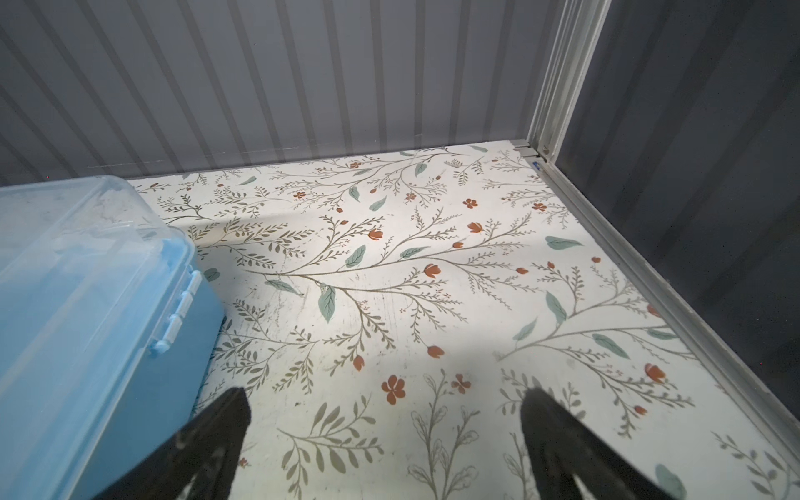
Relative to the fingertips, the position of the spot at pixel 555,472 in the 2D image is lower.
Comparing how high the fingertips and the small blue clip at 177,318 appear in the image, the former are lower.
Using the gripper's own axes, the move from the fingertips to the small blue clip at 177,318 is 13 cm to the left, 3 cm down and 7 cm forward.
